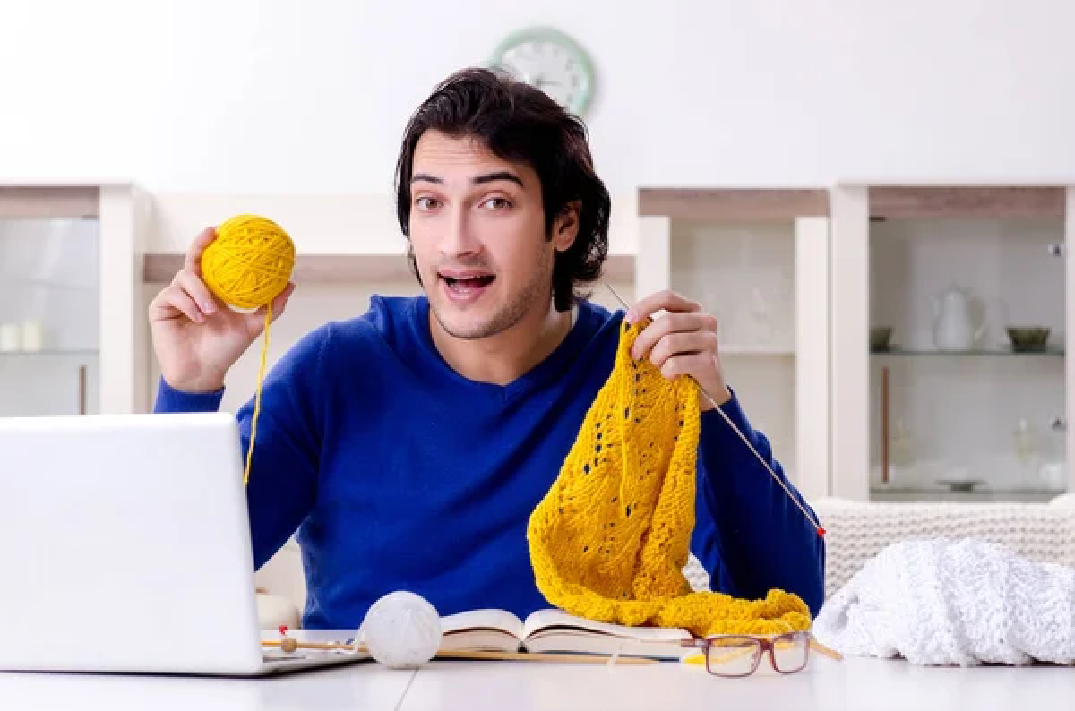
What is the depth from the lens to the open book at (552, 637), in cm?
230.4
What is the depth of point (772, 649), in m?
2.235
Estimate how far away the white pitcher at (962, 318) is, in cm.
593.1
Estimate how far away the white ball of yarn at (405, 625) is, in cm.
220.4
